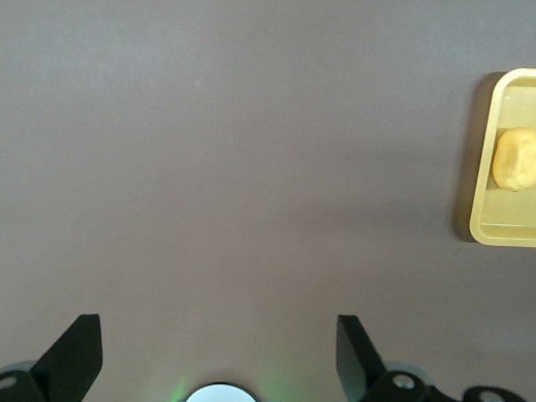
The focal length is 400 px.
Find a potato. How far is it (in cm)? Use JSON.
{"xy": [518, 158], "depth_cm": 56.5}
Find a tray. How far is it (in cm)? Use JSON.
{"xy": [521, 233], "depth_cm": 62.4}
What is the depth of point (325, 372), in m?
0.710
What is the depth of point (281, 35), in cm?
57.9
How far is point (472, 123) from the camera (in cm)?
59.8
